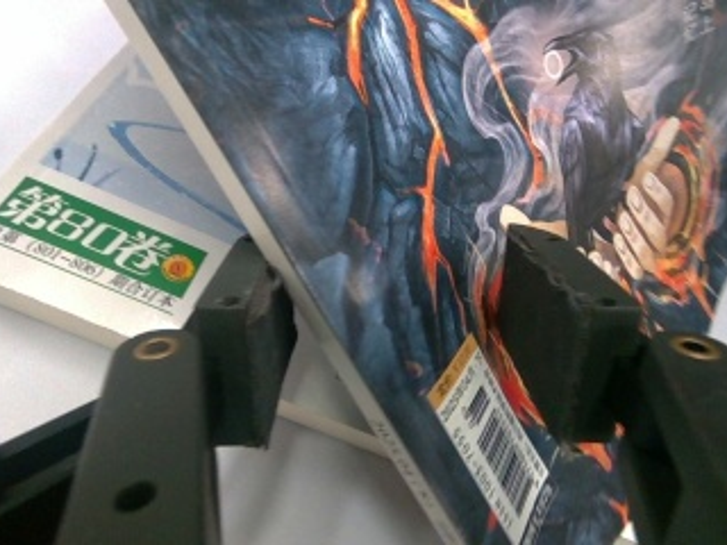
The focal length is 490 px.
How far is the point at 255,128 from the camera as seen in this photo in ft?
0.281

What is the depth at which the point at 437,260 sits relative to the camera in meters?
0.105

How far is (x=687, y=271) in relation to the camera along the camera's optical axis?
6.94 inches

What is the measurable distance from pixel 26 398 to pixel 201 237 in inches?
2.15

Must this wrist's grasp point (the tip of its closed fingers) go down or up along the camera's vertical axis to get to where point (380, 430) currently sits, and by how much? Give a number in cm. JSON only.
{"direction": "down", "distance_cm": 3.0}

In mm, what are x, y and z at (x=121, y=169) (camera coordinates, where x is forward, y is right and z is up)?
(130, -64, 27)

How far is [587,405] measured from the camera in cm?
7.7

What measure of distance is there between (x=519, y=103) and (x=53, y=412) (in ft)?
0.432

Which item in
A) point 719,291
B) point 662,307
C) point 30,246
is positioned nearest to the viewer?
point 30,246

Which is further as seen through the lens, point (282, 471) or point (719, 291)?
point (719, 291)

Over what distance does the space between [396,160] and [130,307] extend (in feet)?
0.231

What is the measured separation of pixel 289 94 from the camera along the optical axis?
0.089 m

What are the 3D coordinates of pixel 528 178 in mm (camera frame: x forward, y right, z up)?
(119, 40, 23)

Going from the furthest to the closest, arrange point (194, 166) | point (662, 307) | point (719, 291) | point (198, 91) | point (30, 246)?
point (719, 291)
point (662, 307)
point (194, 166)
point (30, 246)
point (198, 91)

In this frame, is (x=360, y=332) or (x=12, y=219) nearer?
(x=360, y=332)

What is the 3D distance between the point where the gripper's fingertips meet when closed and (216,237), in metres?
0.053

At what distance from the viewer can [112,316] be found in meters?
0.112

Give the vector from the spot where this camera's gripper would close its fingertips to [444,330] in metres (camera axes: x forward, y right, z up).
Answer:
(-0.007, 0.007, -0.010)

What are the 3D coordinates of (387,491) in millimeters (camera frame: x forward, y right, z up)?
(127, 6, -56)

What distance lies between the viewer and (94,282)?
0.114 meters

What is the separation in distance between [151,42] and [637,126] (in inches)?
5.78

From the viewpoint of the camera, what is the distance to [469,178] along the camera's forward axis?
0.372 feet

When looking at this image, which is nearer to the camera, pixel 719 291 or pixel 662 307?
pixel 662 307

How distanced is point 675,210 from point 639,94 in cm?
4.5

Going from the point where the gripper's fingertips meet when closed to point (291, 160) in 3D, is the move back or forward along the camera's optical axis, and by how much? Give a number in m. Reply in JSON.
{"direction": "back", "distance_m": 0.023}

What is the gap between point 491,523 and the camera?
107 mm
